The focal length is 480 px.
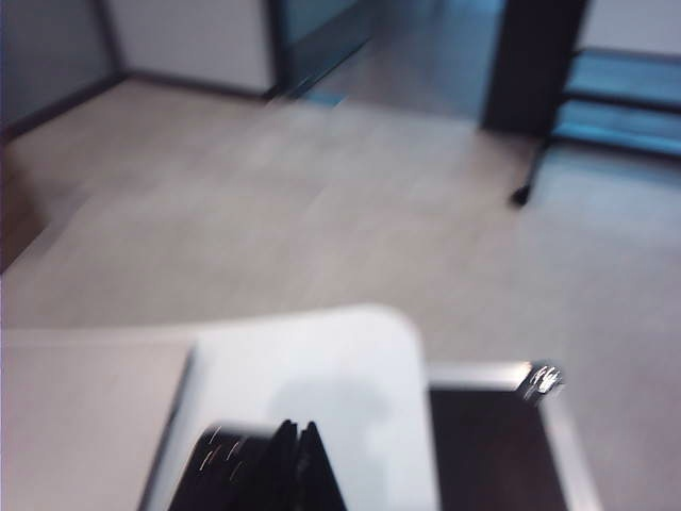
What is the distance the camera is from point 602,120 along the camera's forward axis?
2.028 metres

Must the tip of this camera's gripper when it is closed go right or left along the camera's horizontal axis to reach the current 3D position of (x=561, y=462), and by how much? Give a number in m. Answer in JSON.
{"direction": "right", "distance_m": 0.238}

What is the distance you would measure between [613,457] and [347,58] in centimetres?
259.1

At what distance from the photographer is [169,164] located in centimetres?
206.9

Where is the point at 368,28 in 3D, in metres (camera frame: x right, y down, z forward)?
(0.146, -1.495, 3.221)

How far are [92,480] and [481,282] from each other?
1.280 metres

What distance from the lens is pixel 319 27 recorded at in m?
2.617

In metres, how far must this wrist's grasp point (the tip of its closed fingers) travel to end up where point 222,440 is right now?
0.297

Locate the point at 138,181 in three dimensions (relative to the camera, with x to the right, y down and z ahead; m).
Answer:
(-0.843, -0.294, 1.971)

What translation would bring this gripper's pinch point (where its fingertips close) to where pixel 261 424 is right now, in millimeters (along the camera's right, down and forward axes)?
(-58, 96, 284)

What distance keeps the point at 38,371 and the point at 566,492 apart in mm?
508

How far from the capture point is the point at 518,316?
1.363 meters

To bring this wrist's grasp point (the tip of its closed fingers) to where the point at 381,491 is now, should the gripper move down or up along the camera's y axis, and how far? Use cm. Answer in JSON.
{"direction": "down", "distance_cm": 12.8}

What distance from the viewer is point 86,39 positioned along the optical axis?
2552 mm

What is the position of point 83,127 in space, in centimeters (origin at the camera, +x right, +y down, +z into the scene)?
(-128.3, -61.7, 237.2)

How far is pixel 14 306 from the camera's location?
1.454m

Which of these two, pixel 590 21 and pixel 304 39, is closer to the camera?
pixel 590 21

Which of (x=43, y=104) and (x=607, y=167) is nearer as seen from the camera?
(x=607, y=167)

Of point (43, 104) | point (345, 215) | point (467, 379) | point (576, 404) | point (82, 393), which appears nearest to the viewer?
point (82, 393)

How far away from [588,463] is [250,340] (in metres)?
0.933

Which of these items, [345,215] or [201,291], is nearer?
[201,291]

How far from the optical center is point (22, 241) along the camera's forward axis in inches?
64.98

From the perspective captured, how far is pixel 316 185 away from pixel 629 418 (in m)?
1.278

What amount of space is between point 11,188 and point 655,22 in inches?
82.33

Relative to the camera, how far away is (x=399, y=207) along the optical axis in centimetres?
178.1

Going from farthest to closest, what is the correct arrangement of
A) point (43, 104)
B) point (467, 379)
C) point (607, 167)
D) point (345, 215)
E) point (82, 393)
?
point (43, 104) → point (607, 167) → point (345, 215) → point (467, 379) → point (82, 393)

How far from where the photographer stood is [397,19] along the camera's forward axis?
3.488 m
